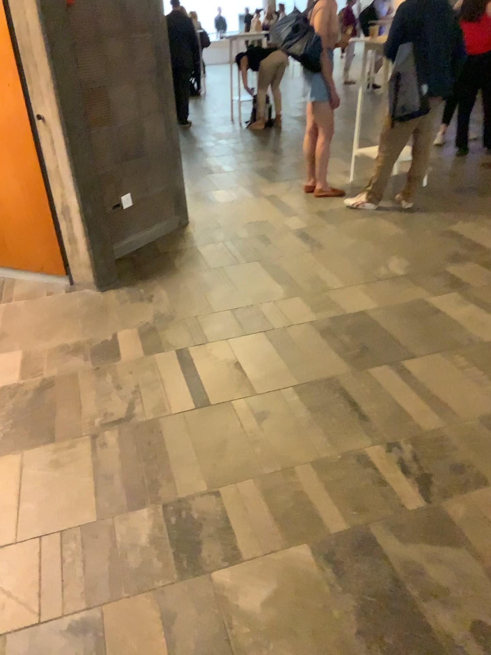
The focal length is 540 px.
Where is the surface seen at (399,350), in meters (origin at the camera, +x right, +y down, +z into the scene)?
(0.73, 0.14, 2.56)

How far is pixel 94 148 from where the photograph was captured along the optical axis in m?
3.48

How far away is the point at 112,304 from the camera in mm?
3189

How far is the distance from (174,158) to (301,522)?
3109 mm

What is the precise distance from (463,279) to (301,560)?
7.11 ft

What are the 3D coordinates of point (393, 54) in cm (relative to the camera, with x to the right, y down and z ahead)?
(105, -187, 382)

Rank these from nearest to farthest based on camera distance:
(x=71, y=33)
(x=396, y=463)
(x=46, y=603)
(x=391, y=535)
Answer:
(x=46, y=603) < (x=391, y=535) < (x=396, y=463) < (x=71, y=33)

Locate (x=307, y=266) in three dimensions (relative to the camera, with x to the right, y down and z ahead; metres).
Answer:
(0.40, -0.35, 3.50)

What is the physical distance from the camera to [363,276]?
3318mm

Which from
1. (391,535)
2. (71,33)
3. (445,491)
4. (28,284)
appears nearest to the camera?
(391,535)

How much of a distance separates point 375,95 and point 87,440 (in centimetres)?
357

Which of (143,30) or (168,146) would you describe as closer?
(143,30)

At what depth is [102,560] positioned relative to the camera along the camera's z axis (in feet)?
5.35

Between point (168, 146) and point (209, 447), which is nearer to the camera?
point (209, 447)

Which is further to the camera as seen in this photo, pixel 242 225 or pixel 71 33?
pixel 242 225

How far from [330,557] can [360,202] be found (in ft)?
11.2

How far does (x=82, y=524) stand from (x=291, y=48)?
12.7 feet

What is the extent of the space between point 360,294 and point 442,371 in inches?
33.1

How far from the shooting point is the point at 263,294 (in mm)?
3189

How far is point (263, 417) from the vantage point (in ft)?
7.18

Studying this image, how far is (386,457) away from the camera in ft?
6.36

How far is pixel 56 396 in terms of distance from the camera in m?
2.40

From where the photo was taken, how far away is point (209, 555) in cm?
163
